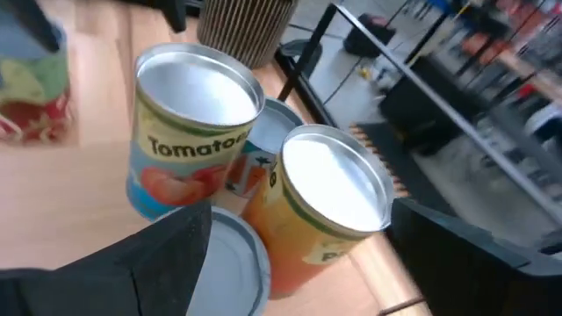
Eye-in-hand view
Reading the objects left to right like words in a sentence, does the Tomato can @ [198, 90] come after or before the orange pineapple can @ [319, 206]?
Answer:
Before
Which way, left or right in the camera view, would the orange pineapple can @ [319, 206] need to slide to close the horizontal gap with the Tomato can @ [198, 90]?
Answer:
Left
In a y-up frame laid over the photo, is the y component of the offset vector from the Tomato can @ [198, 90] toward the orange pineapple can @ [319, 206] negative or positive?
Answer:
Negative
